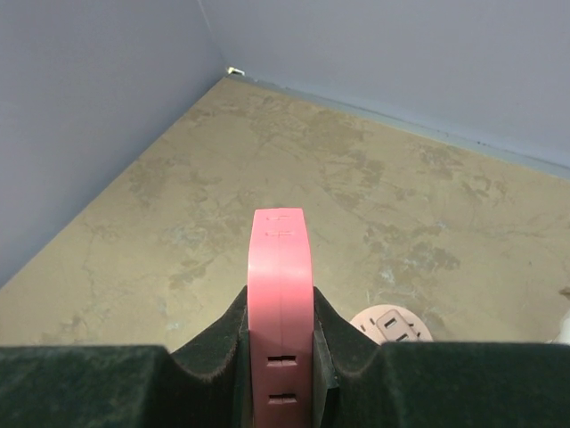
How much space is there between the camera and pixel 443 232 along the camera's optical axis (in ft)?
1.670

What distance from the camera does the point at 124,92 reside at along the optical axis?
0.720 meters

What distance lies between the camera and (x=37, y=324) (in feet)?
1.921

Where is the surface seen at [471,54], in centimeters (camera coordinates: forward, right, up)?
(50.3, 24.4, 20.8)

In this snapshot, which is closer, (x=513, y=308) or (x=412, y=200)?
(x=513, y=308)

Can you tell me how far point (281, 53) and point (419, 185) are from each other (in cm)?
37.2

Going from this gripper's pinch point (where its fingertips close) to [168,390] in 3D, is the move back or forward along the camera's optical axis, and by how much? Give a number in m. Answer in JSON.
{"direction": "back", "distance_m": 0.115}

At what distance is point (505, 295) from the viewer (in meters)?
0.444

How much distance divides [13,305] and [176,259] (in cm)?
28.6

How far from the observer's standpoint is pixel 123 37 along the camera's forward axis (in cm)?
68.1

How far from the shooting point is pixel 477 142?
0.583 m

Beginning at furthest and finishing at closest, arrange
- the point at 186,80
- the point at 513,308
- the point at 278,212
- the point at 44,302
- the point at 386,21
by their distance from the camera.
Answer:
1. the point at 186,80
2. the point at 44,302
3. the point at 386,21
4. the point at 513,308
5. the point at 278,212

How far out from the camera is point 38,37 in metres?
0.585

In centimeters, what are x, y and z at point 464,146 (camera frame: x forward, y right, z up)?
(58.1, 27.1, 10.2)

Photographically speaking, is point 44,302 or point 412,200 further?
point 44,302

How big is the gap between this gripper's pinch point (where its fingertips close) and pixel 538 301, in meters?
0.411

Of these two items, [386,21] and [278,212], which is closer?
[278,212]

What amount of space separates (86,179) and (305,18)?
48.7cm

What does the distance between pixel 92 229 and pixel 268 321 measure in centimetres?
66.8

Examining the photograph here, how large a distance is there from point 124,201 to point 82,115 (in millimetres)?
165

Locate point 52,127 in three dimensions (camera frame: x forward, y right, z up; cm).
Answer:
(64.5, -38.9, 14.5)

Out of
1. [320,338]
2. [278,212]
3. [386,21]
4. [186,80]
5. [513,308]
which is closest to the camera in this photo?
[320,338]

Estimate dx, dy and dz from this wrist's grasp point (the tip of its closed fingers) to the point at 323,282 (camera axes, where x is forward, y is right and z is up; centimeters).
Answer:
(36.3, 5.2, -6.2)

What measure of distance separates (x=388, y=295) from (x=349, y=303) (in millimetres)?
50

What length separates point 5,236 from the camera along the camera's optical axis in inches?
25.69

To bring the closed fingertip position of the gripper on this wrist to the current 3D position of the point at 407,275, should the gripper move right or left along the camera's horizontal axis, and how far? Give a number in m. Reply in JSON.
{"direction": "right", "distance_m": 0.156}

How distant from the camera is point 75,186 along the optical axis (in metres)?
0.713
